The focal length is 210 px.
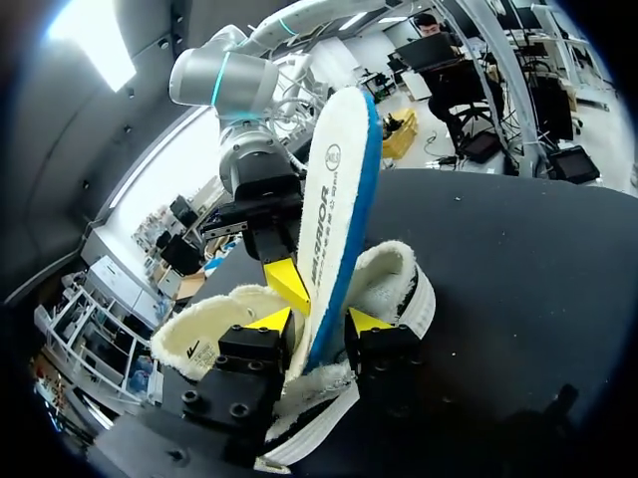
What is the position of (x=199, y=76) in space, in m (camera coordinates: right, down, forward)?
(-0.155, -0.202, 0.179)

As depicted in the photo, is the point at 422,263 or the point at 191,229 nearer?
the point at 422,263

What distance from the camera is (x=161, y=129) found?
9.575ft

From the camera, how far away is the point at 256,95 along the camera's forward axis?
0.765 feet

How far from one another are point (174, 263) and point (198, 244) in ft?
3.151

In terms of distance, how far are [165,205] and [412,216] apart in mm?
4856

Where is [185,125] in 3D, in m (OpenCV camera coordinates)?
(-2.922, -2.332, 3.433)

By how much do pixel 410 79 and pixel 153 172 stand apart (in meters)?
5.433

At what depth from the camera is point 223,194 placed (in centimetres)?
399.7

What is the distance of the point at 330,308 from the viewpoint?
8.7 cm

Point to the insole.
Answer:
(339, 199)

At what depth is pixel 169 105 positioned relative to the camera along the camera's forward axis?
110.58 inches

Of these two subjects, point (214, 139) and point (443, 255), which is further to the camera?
point (214, 139)

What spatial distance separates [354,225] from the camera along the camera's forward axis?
0.227 feet

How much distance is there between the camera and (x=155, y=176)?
3.352 m

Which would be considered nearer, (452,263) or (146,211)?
(452,263)

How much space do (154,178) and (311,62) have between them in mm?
4196

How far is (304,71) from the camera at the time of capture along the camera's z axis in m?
1.064
